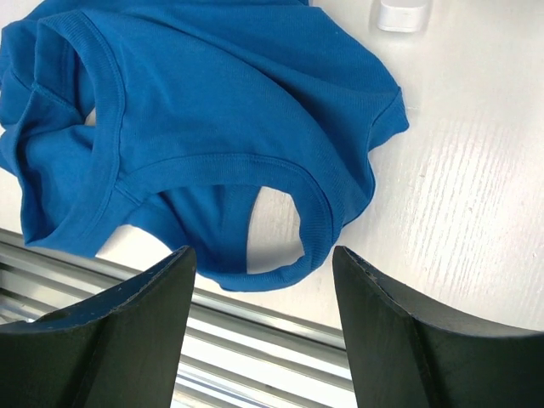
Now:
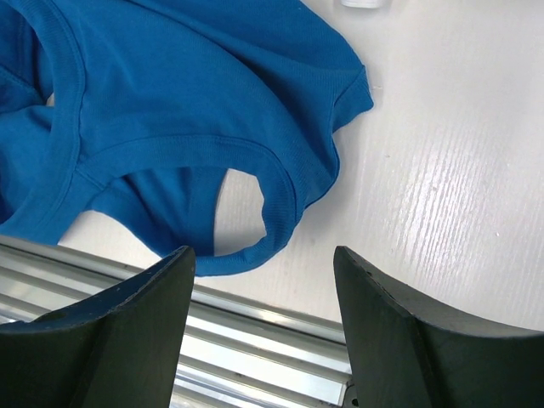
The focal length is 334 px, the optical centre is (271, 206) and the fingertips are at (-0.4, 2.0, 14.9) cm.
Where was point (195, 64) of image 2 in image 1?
[232, 86]
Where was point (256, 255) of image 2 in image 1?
[293, 274]
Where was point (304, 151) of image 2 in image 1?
[340, 172]
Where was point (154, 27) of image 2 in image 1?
[194, 52]
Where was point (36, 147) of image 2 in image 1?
[77, 165]
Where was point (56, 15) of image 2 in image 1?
[99, 41]
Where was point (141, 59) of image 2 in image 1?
[179, 82]
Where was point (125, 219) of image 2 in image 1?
[160, 234]
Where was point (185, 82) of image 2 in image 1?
[222, 103]
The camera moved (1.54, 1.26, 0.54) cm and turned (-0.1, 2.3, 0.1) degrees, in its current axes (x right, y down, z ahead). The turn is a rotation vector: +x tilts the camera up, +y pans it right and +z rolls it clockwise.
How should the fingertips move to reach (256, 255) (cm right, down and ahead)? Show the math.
In image 1: (293, 274)
Lens distortion: small
With the camera's turn undone = (293, 274) rotated by (0.1, -2.3, -0.1) degrees = (280, 273)
Parallax in x = 280 − 256 = 24 px
Pixels from centre = 280 − 271 = 9 px
Depth = (focal length × move right − pixels from centre × move ahead) ÷ parallax = (334 × 1.54 − 9 × 0.54) ÷ 24 = (514.36 − 4.86) ÷ 24 = 509.5 ÷ 24 = 21.2 cm
Right of the camera = (x − centre x) × depth ÷ focal length = (256 − 271) × 21.2 ÷ 334 = -1.0 cm
Down from the camera = (y − centre y) × depth ÷ focal length = (255 − 206) × 21.2 ÷ 334 = 3.1 cm
From the fingertips = (right, down, depth) − fingertips = (-1.0, 3.1, 21.2) − (-0.4, 2.0, 14.9) = (-0.6, 1.1, 6.3) cm
Between the fingers? no
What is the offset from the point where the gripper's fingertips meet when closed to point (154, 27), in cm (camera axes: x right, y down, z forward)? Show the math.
In image 1: (194, 52)
Lens distortion: small
With the camera's turn undone = (194, 52) rotated by (0.1, -2.3, -0.1) degrees = (179, 50)
Parallax in x = 179 − 154 = 25 px
Pixels from centre = 179 − 271 = -92 px
Depth = (focal length × move right − pixels from centre × move ahead) ÷ parallax = (334 × 1.54 − (-92) × 0.54) ÷ 25 = (514.36 − (-49.68)) ÷ 25 = 564.04 ÷ 25 = 22.6 cm
Right of the camera ≈ -8.1 cm
Down from the camera ≈ -12.3 cm
From the fingertips = (right, down, depth) − fingertips = (-8.1, -12.3, 22.6) − (-0.4, 2.0, 14.9) = (-7.7, -14.3, 7.7) cm
Between the fingers? no
